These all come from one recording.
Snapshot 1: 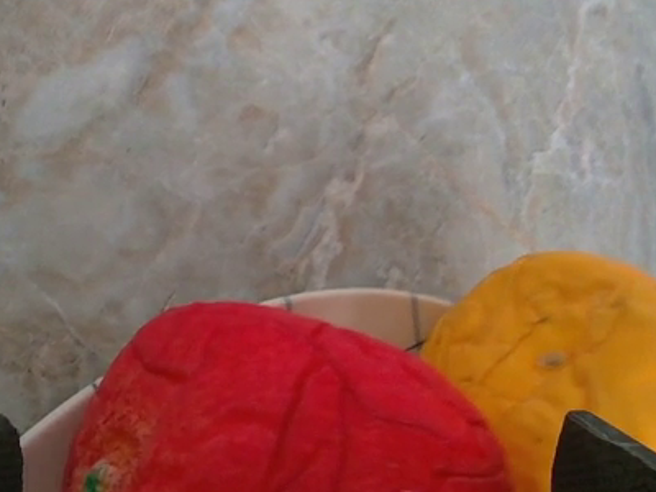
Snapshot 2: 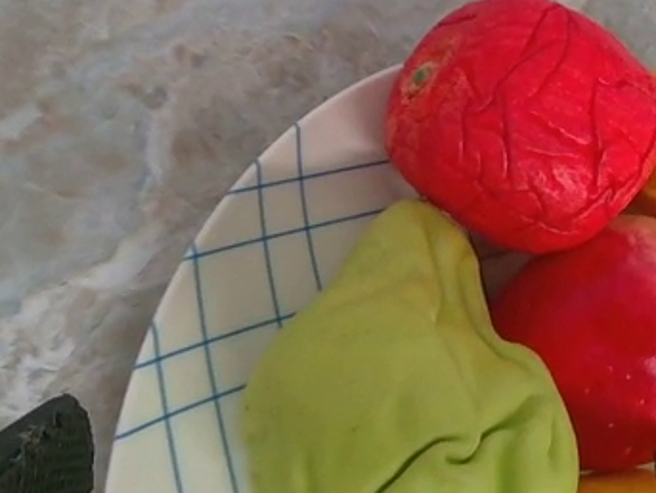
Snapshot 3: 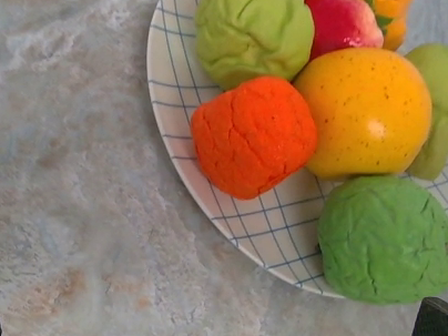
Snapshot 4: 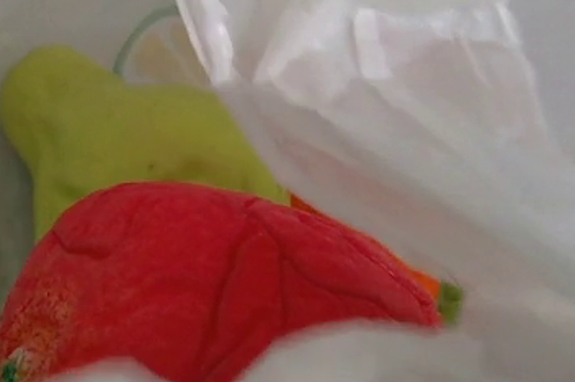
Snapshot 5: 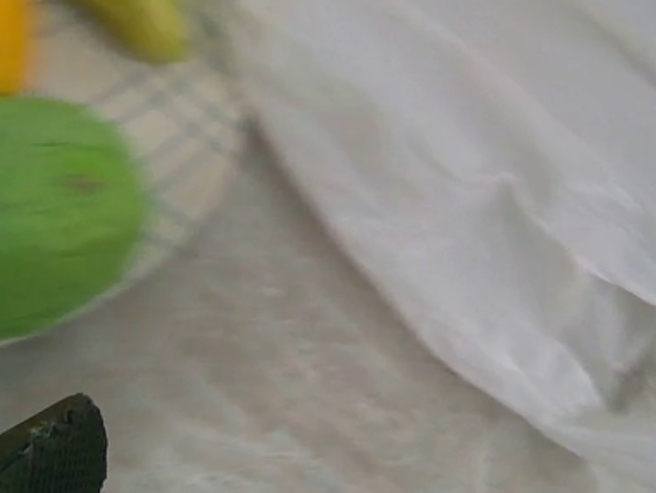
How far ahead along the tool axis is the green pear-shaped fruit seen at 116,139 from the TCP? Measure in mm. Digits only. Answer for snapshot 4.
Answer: 62
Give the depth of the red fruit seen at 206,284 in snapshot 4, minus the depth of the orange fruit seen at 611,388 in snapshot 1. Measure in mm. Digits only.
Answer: -26
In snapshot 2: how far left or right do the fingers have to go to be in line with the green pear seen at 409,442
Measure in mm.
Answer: right: 4
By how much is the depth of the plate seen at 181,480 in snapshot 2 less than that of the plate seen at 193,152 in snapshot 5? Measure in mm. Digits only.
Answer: 117
